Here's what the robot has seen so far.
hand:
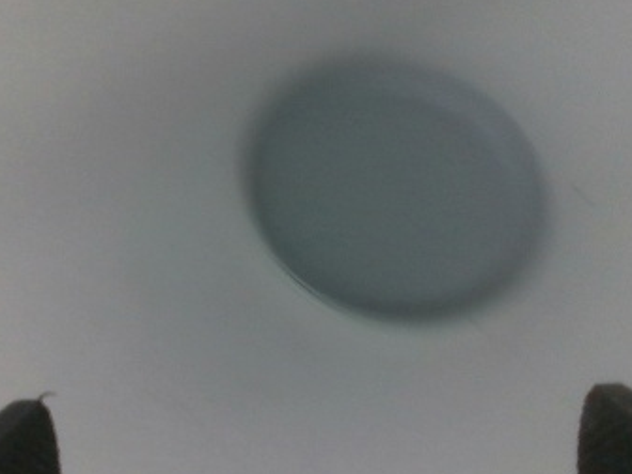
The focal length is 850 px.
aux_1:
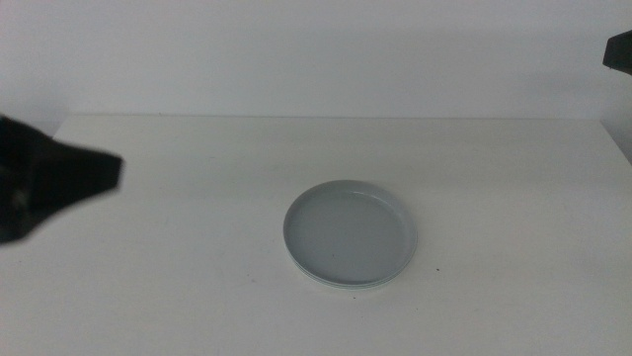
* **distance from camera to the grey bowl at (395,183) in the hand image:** 529 millimetres
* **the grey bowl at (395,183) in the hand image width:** 190 millimetres
